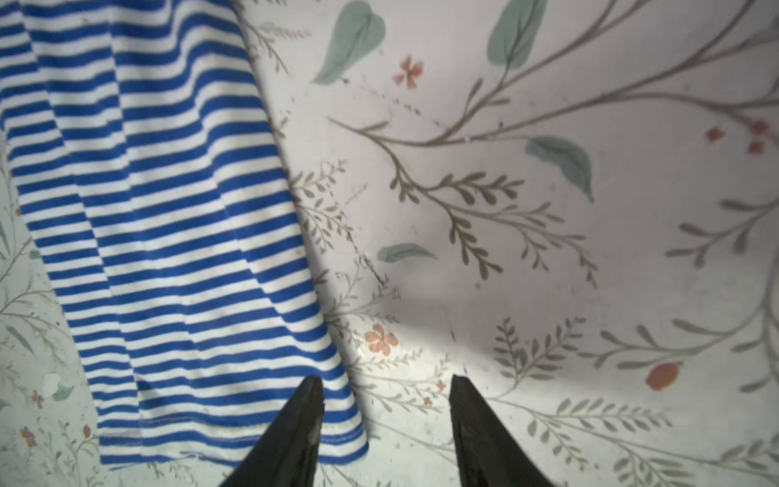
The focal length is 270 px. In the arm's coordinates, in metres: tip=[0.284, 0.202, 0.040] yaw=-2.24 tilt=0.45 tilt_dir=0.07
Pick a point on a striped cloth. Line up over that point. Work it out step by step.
Striped cloth: at (155, 200)
Where the gripper would land: (402, 351)
Offset right in the image ≈ -0.114 m
Offset up in the image ≈ 0.062 m
Image right, in the arm's axes = (cos(yaw), sin(yaw)) = (cos(-2.24), sin(-2.24)) = (-0.620, -0.784)
Image up, in the arm's axes = (-sin(yaw), cos(yaw)) = (0.784, -0.620)
Move = offset right × image right + offset up × image up = -0.114 × (-0.620, -0.784) + 0.062 × (0.784, -0.620) = (0.119, 0.051) m
Target = tip + move = (0.284, 0.202) + (0.119, 0.051) = (0.403, 0.253) m
Length of the move = √(0.119² + 0.051²) = 0.129 m
Lined up before moving (within 0.02 m)? 0.129 ≥ 0.02, so no
